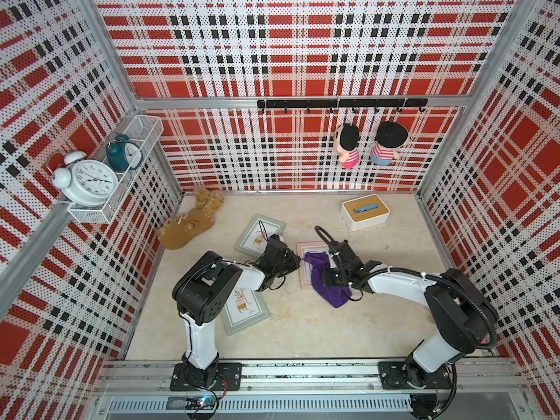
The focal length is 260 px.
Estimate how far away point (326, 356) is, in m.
0.79
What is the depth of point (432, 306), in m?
0.48
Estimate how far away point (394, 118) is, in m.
0.99
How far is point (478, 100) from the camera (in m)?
0.89
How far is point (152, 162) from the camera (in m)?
1.06
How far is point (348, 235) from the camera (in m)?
1.09
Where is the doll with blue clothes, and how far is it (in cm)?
(391, 135), 94.0 cm
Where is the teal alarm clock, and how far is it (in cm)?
(124, 155), 72.1 cm
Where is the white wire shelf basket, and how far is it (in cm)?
(145, 131), 92.1 cm
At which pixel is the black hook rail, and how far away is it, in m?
(421, 103), 0.900 m
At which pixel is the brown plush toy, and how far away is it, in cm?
(178, 231), 98.1 cm
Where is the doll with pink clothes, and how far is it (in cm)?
(347, 137), 94.9 cm
